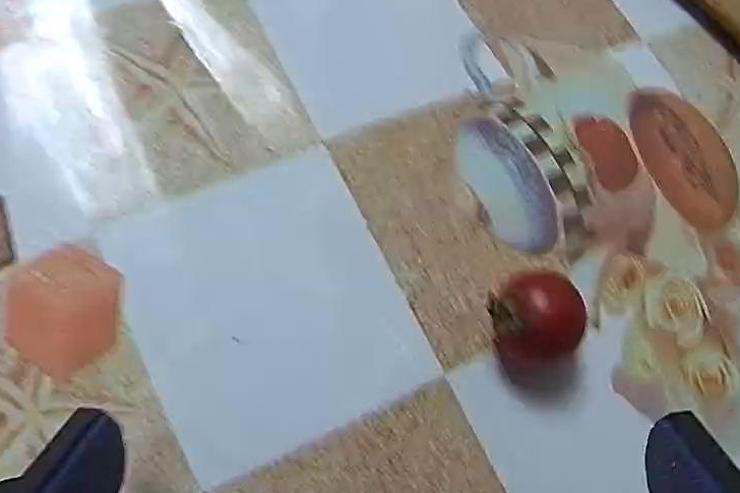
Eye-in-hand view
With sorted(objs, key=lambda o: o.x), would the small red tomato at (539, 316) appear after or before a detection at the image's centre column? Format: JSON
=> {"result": "after"}
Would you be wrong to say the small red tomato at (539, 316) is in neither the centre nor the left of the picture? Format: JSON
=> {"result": "no"}
